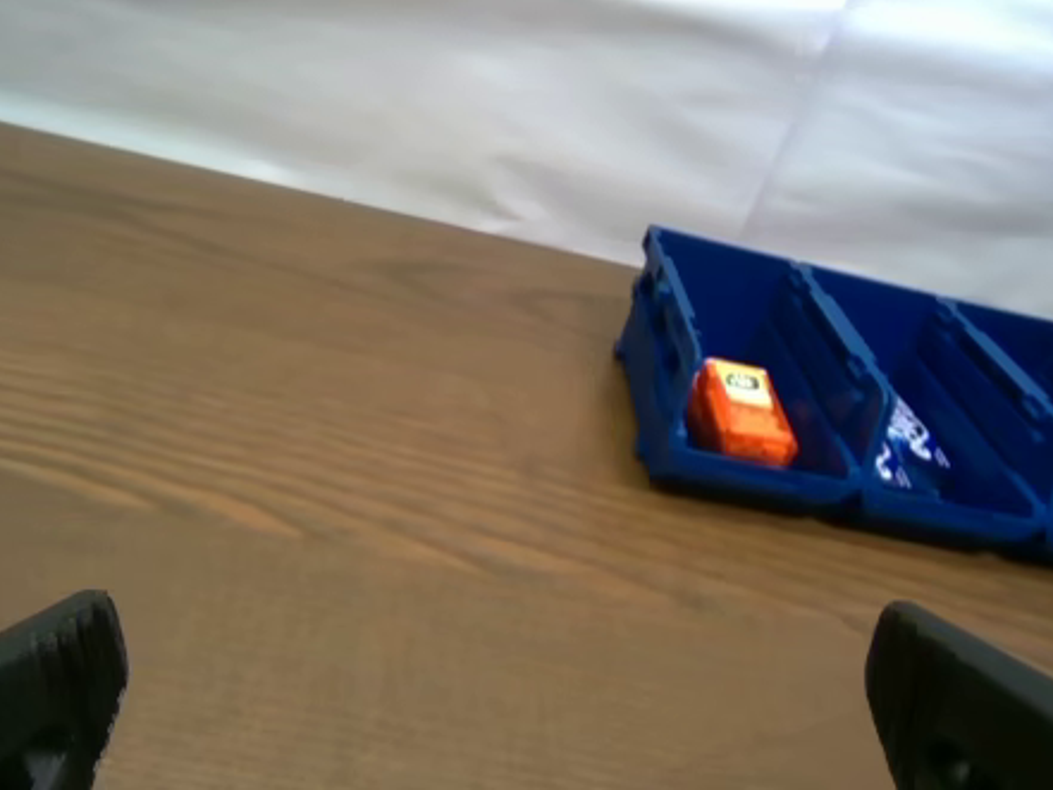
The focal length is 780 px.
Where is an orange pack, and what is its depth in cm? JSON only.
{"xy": [739, 423], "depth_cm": 38.4}
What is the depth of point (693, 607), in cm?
33.6
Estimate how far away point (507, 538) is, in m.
0.346
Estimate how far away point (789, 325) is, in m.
0.458
